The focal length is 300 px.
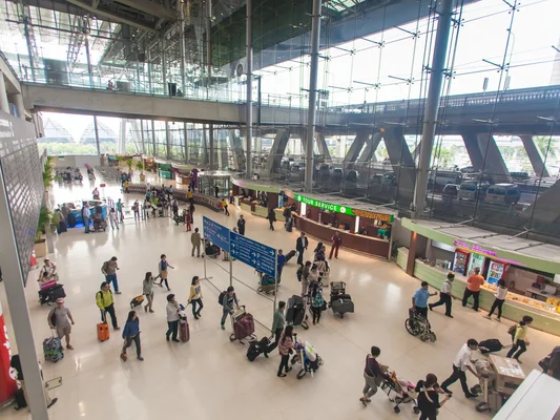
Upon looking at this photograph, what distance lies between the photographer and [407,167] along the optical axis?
1333 centimetres

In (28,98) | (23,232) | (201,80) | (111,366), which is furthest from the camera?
(201,80)

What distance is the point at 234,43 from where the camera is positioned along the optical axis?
81.7 ft

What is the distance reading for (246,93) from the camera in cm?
2152

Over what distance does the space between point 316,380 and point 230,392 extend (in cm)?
172

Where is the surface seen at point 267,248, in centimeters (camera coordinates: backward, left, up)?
(-752, 33, -97)

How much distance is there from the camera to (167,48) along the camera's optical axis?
32.2 meters

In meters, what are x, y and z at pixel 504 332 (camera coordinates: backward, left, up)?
(-8.13, -5.86, -3.20)

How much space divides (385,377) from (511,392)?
2.20 meters

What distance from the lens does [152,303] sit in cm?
858

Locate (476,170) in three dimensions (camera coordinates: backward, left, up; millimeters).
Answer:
(-10949, -6929, 1394)

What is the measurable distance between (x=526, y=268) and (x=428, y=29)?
9.45m

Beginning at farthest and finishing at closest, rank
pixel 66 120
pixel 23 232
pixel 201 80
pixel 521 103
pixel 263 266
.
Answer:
pixel 66 120 > pixel 201 80 > pixel 521 103 > pixel 263 266 > pixel 23 232

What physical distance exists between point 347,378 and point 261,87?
67.3 feet

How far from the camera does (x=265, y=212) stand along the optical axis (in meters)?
19.7

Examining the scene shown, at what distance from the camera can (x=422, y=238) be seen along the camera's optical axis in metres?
11.2

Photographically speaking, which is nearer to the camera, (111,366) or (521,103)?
(111,366)

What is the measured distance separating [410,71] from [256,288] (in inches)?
457

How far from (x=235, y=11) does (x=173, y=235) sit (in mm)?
19704

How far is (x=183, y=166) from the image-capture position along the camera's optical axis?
31.6 meters

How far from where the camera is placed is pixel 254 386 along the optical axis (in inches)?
228

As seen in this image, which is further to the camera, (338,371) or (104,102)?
(104,102)

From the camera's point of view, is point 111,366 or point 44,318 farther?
point 44,318
